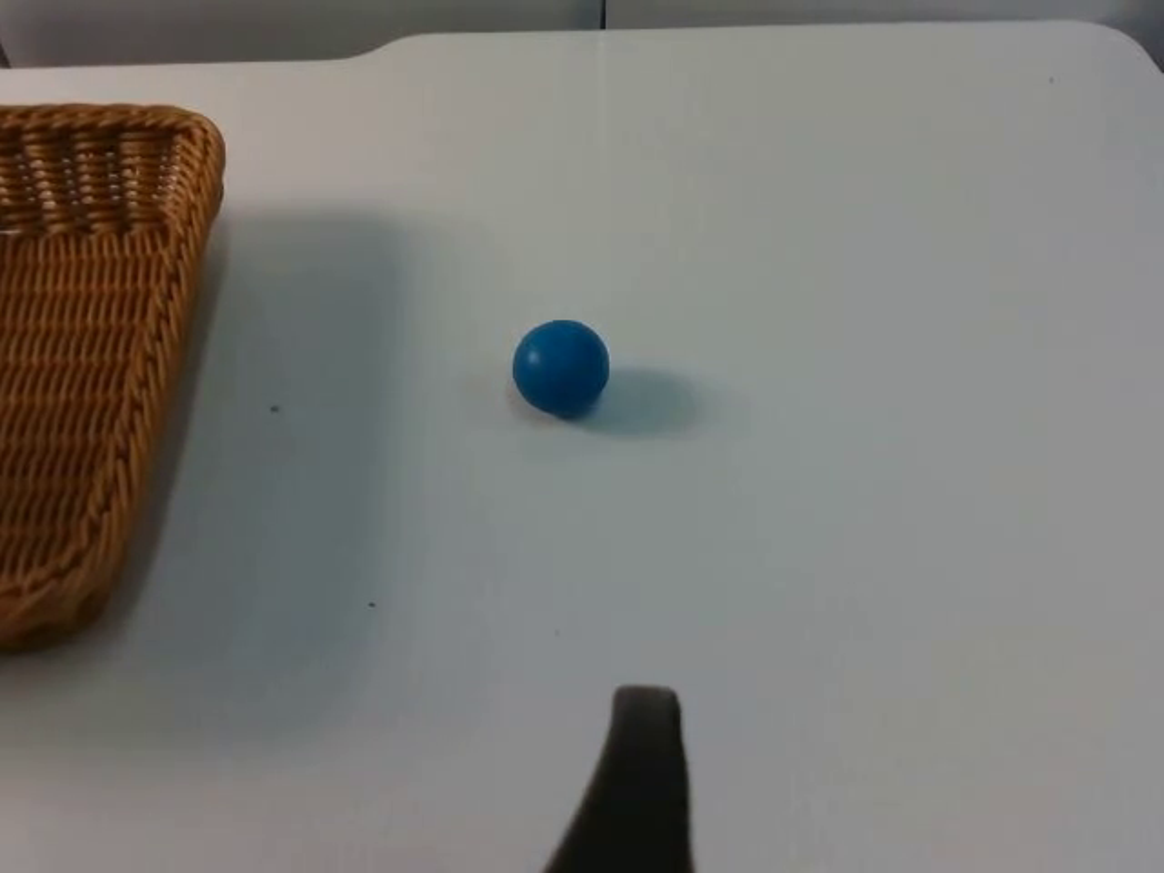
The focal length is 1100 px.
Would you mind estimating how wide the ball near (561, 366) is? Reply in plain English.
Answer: The ball near (561, 366) has a width of 4.3 cm.
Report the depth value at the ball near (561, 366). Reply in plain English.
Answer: The range from the camera to the ball near (561, 366) is 49.0 cm.
